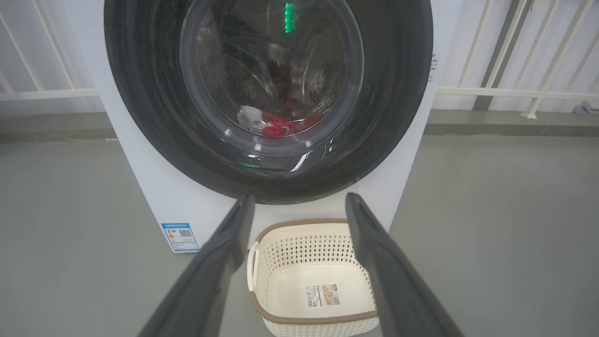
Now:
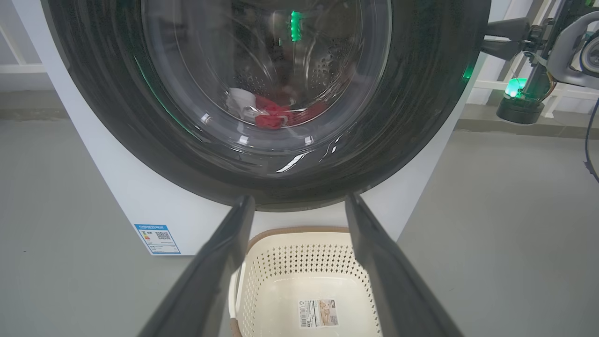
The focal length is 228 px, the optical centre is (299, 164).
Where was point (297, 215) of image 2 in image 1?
[300, 210]
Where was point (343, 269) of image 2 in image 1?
[343, 258]
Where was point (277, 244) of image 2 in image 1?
[284, 236]
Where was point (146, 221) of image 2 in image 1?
[172, 220]
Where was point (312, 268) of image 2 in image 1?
[316, 258]
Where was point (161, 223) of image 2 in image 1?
[184, 221]
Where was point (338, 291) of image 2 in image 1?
[339, 277]
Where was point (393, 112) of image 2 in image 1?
[371, 119]
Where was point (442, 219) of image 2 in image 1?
[431, 213]
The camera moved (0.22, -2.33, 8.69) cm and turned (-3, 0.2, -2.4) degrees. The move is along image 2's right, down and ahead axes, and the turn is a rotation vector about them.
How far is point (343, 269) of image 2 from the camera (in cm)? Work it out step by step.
Same point in image 1: (343, 258)
Lens distortion: small
With the camera's turn undone = (343, 258) rotated by (3, -0.2, 2.4) degrees = (338, 246)
Parallax in y = 246 - 269 = -23 px
Pixels from centre = 246 - 164 = 82 px
Depth = (focal length × move down - pixels from centre × move ahead) / parallax = (228 × (-2.33) - 82 × 8.69) / (-23) = (-531.24 - 712.58) / (-23) = -1243.82 / (-23) = 54.1 cm
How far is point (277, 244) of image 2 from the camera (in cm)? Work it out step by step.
Same point in image 1: (284, 236)
Lens distortion: small
With the camera's turn undone = (284, 236) rotated by (3, -0.2, 2.4) degrees = (281, 222)
Parallax in y = 222 - 244 = -22 px
Pixels from centre = 222 - 164 = 58 px
Depth = (focal length × move down - pixels from centre × move ahead) / parallax = (228 × (-2.33) - 58 × 8.69) / (-22) = (-531.24 - 504.02) / (-22) = -1035.26 / (-22) = 47.1 cm
